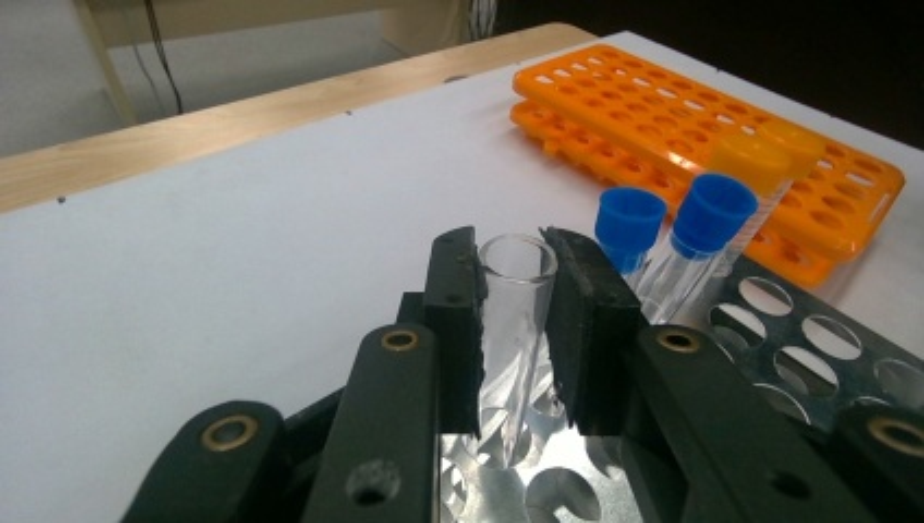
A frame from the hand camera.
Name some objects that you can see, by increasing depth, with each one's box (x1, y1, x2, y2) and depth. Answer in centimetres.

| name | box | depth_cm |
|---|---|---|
| blue capped test tube | [595, 187, 667, 290] | 11.4 |
| blue capped test tube | [636, 174, 758, 325] | 11.4 |
| orange test tube rack | [510, 44, 904, 288] | 32.5 |

